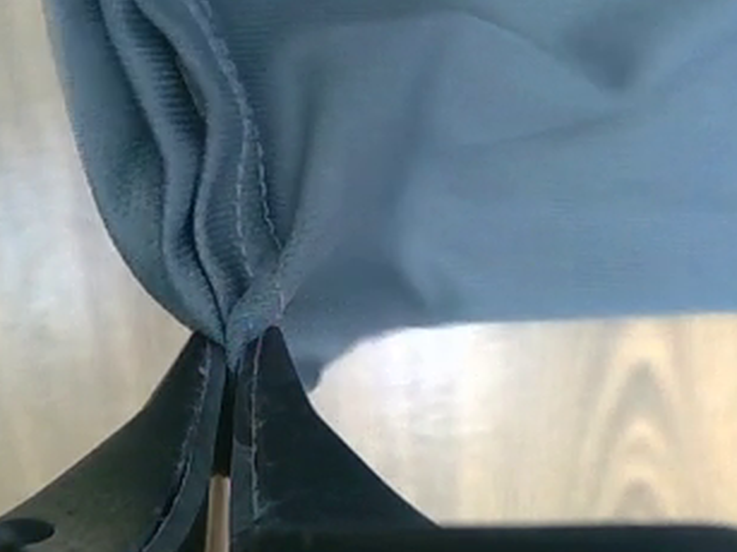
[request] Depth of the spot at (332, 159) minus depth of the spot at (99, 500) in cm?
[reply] 10.9 centimeters
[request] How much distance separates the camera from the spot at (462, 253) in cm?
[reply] 20.5 centimeters
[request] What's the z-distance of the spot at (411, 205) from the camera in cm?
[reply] 19.9 centimeters
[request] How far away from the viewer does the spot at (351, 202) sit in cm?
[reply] 19.6 centimeters
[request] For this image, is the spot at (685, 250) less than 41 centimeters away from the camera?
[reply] yes
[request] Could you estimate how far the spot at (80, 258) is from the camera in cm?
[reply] 19.7 centimeters
